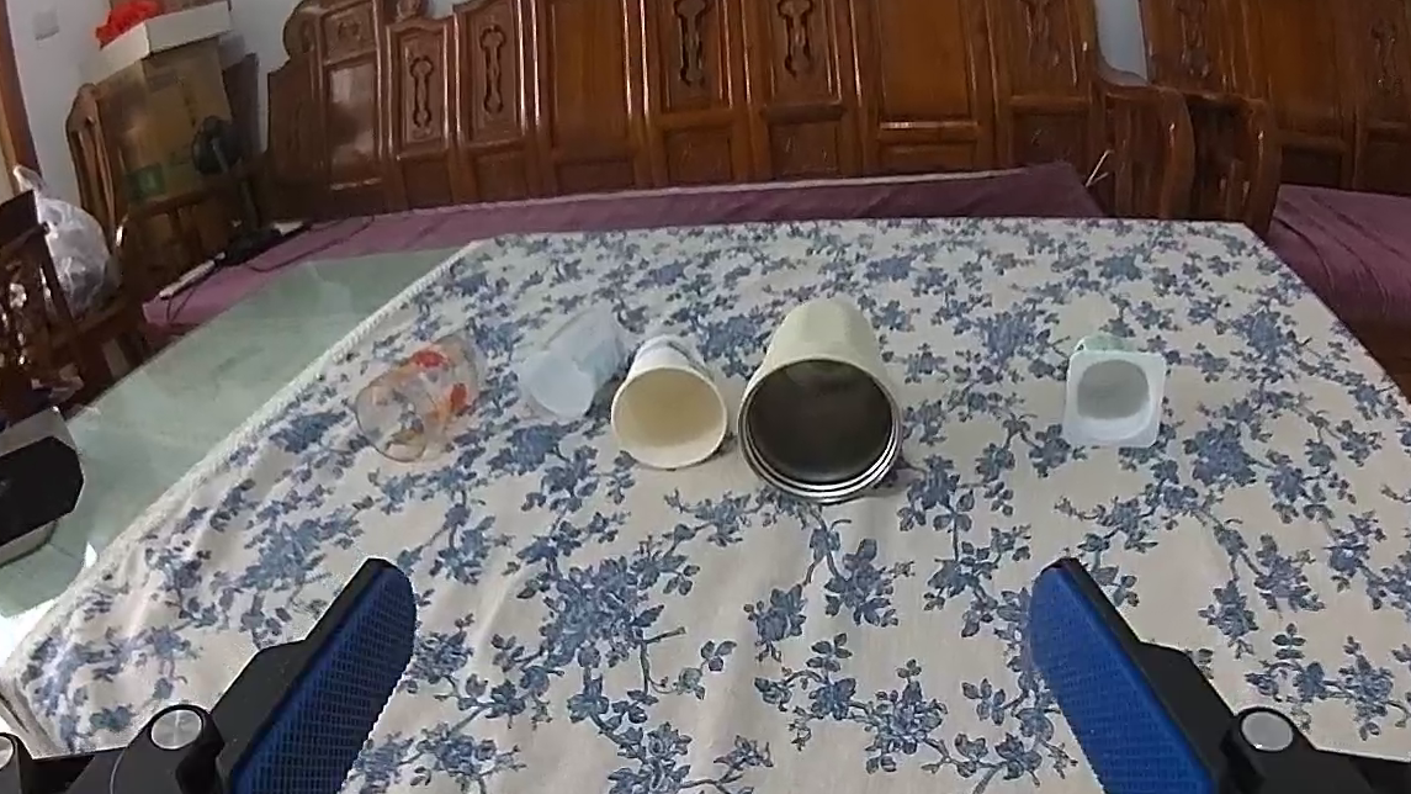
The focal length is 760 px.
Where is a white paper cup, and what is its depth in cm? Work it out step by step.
Location: (667, 413)
Edges: (644, 464), (699, 359)
Size in the image = √((699 − 644)² + (464 − 359)²) = 119 px
Real size ≈ 7.8 cm
Distance = focal length × real size ÷ size in the image = 760 × 7.8 ÷ 119 = 49.8 cm
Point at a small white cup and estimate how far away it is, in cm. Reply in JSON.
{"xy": [1112, 380], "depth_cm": 42.3}
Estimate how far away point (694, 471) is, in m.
0.477
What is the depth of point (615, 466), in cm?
49.2
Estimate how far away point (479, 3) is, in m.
1.592
